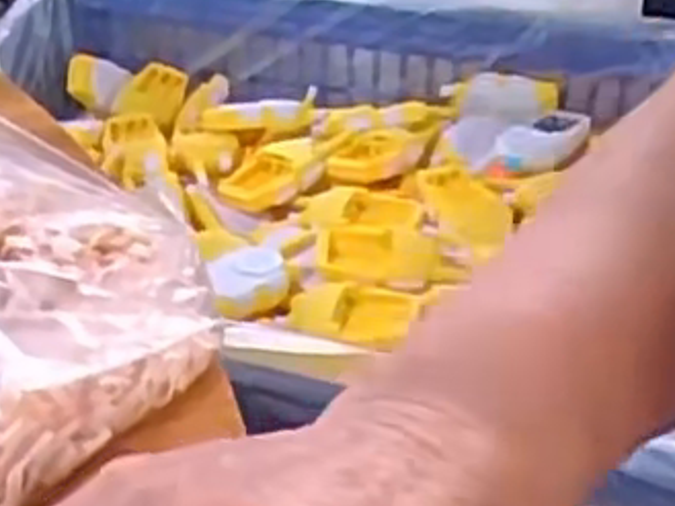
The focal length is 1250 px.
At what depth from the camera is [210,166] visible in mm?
1243

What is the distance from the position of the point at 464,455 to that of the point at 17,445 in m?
0.16

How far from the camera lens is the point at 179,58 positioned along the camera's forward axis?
161.2 centimetres

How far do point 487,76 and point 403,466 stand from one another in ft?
3.78

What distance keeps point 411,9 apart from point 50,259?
3.353 ft

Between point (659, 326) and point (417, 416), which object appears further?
point (659, 326)

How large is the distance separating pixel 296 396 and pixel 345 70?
2.031ft

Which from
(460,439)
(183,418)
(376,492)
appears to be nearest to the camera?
(376,492)

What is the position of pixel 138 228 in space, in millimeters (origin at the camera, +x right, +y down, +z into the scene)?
(-66, -8, 410)

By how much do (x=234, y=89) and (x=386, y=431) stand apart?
1.26 metres

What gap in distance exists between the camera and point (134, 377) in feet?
1.22

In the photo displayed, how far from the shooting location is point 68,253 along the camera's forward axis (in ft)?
1.37

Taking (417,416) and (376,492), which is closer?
(376,492)

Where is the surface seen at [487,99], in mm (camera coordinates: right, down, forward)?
(159, -165, 1350)

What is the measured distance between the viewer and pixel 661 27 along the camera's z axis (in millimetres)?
1302

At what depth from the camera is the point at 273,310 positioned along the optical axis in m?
1.07

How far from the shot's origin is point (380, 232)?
44.74 inches

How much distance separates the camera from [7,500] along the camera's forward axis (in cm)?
34.4

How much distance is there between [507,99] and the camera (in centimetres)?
135.0

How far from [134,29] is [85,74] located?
0.17 metres

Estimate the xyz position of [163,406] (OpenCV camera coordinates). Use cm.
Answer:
(-5.4, 4.7, 38.0)

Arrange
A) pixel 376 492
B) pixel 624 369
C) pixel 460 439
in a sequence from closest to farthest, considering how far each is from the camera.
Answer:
pixel 376 492 → pixel 460 439 → pixel 624 369

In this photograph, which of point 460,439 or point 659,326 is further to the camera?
point 659,326
